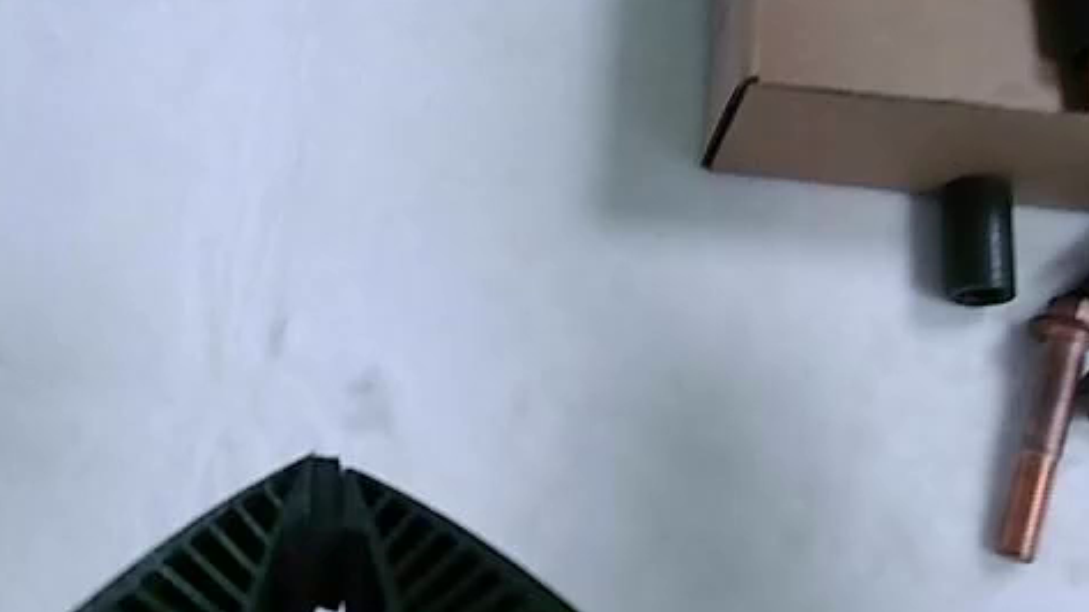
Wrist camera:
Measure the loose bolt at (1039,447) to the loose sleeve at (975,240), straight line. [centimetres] ~5.8 cm
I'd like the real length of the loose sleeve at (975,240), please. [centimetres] ~3.7 cm
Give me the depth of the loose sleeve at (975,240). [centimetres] ~28.8 cm
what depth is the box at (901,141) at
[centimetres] ~28.2 cm
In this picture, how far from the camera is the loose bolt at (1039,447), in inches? ~10.9 in
